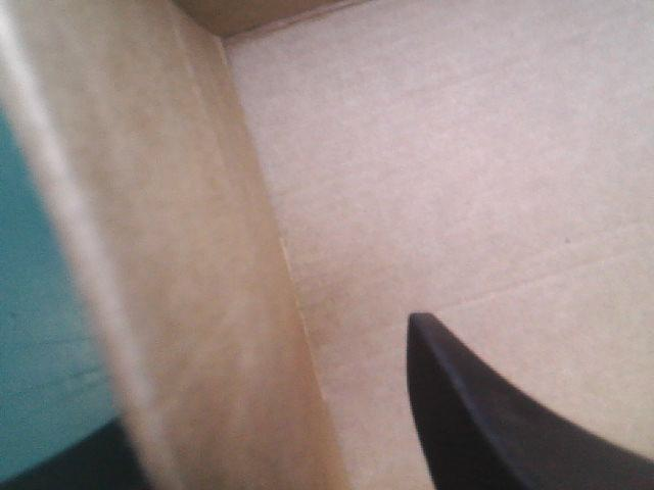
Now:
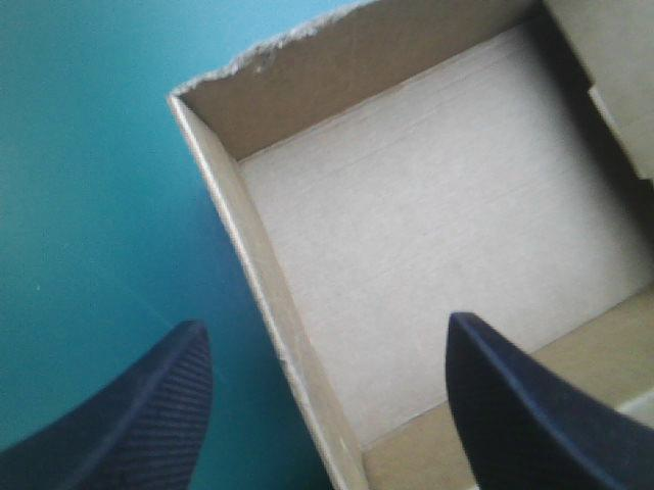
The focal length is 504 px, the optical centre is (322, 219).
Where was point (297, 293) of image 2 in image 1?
[278, 165]
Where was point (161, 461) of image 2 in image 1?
on the gripper
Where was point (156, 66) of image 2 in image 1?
out of view
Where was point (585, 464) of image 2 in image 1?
on the gripper
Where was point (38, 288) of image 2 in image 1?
out of view
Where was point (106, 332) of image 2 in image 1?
out of view
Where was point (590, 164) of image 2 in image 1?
out of view
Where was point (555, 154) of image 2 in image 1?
out of view
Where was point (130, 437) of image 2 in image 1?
on the gripper
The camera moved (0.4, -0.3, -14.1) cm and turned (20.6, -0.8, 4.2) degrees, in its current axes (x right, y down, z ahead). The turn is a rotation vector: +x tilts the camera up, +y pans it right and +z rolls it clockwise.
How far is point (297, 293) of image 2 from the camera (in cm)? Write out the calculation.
Match in image 1: (278, 165)
Lens distortion: small
With the camera's turn undone = (278, 165) rotated by (-20.6, 0.8, -4.2) degrees = (287, 352)
Shift in y = 352 - 293 = 59 px
Pixels from centre = 352 - 219 = 133 px
Depth = (focal length * move down - pixels from centre * move ahead) / shift = (504 * (-0.3) - 133 * (-14.1)) / 59 = (-151.2 - (-1875.3)) / 59 = 1724.1 / 59 = 29.2 cm
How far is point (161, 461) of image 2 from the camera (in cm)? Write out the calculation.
Match in image 1: it moves with the camera, so can't triangulate
Depth: about 8.9 cm
